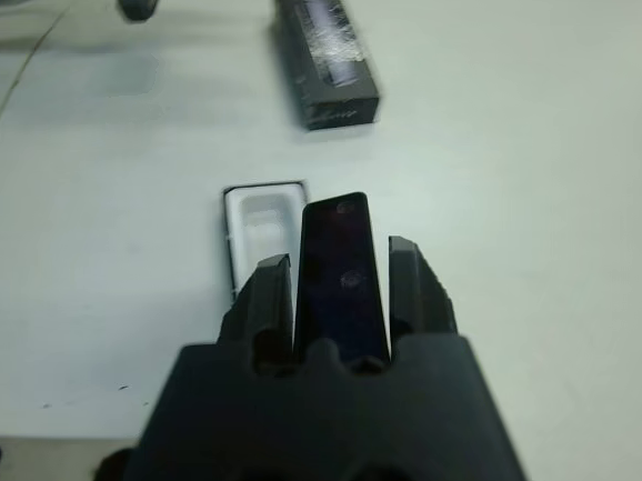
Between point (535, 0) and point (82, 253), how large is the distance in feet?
1.531

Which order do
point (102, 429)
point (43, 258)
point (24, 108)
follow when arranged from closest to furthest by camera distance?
point (102, 429) < point (43, 258) < point (24, 108)

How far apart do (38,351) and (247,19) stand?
11.19 inches

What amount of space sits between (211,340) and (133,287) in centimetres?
5.6

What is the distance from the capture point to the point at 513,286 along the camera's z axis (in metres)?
0.213

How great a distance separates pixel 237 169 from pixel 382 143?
10.7cm

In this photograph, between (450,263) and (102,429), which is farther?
(450,263)

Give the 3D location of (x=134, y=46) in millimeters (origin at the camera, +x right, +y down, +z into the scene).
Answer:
(-142, -148, 267)

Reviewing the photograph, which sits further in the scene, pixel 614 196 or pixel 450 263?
pixel 614 196

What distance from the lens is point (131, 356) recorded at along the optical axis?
0.582ft

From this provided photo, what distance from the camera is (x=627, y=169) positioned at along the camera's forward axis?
26.4cm

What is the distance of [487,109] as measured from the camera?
0.275 metres

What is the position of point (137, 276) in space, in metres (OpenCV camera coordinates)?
(-0.107, 0.021, 0.195)

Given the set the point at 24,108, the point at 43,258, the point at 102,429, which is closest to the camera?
the point at 102,429

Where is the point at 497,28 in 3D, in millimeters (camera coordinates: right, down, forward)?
(166, -199, 319)

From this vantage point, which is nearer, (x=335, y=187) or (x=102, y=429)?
(x=102, y=429)

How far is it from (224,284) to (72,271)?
0.284 feet

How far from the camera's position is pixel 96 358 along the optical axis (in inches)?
6.90

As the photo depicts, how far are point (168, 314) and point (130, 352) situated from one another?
0.027m

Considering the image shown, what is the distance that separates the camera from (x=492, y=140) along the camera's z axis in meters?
0.262

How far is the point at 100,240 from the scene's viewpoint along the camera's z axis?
202 millimetres

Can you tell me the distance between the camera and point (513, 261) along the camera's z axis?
0.723 feet

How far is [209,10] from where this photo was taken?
29.1 cm
